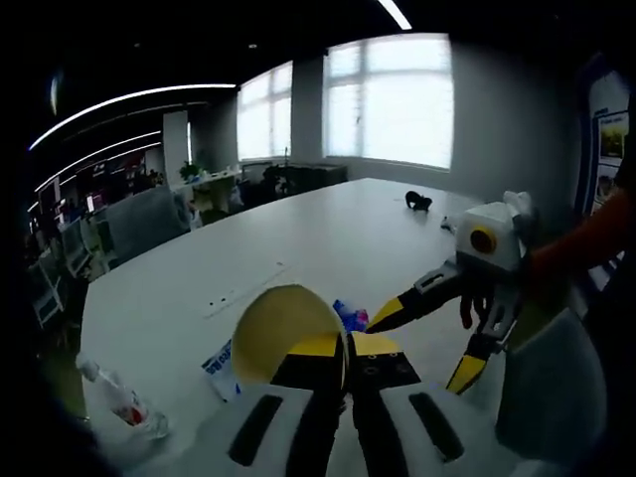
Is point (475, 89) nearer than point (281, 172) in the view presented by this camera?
Yes

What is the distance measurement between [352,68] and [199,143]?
16.146 feet

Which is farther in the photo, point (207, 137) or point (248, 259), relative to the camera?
point (207, 137)

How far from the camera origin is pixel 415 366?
11.59 inches

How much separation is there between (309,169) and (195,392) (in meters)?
2.632

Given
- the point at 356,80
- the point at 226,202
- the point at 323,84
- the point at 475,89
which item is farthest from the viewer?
the point at 226,202

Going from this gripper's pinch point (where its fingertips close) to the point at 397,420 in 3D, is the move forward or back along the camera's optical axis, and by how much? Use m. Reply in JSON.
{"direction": "back", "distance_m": 0.082}

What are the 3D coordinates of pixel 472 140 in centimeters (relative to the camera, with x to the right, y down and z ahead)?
(135.2, -105.1, 161.9)

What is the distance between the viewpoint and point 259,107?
10.105 feet

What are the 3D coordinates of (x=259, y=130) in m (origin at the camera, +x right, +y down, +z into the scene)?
(-1.454, -2.103, 3.278)

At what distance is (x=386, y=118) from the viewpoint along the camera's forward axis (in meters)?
2.128

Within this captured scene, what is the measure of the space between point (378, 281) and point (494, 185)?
78.23 inches

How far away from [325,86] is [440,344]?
3.103m

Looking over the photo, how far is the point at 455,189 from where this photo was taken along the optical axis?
76.18 inches

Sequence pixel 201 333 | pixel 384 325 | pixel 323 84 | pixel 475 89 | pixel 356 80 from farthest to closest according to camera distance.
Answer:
pixel 323 84 → pixel 356 80 → pixel 475 89 → pixel 201 333 → pixel 384 325

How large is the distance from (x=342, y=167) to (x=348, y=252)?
2.168 metres

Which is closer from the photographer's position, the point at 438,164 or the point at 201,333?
the point at 201,333

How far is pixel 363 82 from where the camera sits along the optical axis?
6.759 feet

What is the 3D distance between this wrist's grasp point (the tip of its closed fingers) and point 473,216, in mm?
148

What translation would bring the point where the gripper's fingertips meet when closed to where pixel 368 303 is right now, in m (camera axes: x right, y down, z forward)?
(0.067, 0.078, 0.320)

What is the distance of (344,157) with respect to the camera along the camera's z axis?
2605mm

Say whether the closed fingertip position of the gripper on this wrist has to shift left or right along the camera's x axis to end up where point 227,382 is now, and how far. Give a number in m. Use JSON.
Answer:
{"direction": "left", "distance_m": 0.173}

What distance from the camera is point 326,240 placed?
2.370ft

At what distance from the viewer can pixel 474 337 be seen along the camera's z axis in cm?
13.5

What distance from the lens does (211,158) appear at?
4394mm

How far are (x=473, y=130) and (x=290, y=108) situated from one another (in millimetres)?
2573

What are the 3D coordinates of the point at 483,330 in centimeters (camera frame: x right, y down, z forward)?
(11.9, 7.0, 13.3)
